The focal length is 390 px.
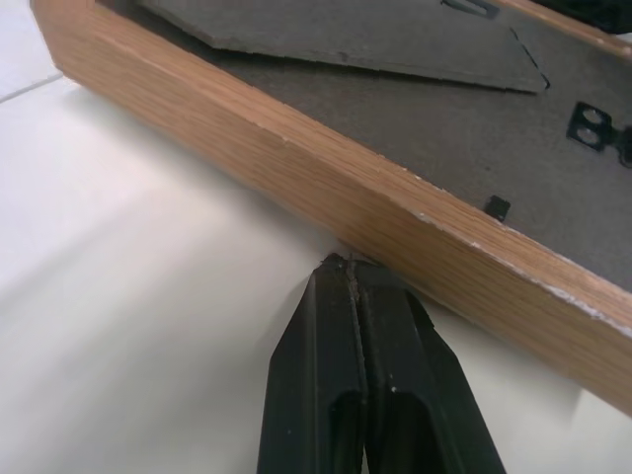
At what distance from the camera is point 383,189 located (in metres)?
0.077

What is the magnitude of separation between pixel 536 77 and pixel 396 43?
5.4 cm

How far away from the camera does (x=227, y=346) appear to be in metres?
0.090

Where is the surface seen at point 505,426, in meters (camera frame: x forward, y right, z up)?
(0.092, 0.045, -0.045)

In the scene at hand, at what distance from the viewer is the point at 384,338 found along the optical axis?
6.4cm

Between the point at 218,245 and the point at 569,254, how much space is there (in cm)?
8.5

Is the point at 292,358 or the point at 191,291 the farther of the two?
the point at 191,291

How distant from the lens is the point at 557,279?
71 millimetres

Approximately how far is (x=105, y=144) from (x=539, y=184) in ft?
0.399

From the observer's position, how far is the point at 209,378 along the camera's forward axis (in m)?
0.086

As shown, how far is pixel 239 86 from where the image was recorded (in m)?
0.085

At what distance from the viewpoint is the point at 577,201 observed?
3.83 inches

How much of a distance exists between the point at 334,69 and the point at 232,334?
2.80 inches

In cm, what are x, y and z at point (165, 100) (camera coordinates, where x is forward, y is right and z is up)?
(8.7, -3.4, 3.1)

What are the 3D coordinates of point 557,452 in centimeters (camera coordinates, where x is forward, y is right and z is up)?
(9.1, 5.7, -5.1)

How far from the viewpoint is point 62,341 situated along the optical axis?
0.286 feet

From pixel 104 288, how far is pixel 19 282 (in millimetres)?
20

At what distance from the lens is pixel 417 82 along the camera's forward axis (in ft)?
0.346

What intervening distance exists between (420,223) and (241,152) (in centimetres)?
4.1

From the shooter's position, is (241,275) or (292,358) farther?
(241,275)
